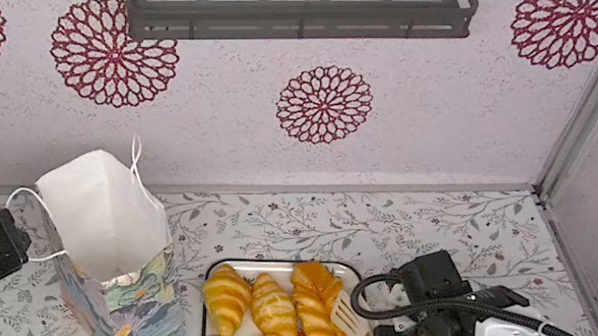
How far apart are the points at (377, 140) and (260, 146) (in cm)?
21.9
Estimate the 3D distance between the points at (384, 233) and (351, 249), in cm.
7.0
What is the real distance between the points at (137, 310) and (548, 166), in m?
0.87
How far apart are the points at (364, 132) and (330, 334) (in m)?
0.42
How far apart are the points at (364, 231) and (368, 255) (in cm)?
5.5
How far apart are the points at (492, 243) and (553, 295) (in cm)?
13.3
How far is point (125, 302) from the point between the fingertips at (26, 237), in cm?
14.6
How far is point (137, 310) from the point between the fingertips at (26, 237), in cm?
17.0
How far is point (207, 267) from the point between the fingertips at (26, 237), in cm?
38.9
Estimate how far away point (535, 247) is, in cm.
115.5
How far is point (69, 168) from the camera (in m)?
0.91
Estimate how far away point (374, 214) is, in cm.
120.8
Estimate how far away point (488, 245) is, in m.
1.16
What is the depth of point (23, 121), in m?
1.17
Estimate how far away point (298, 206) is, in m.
1.22
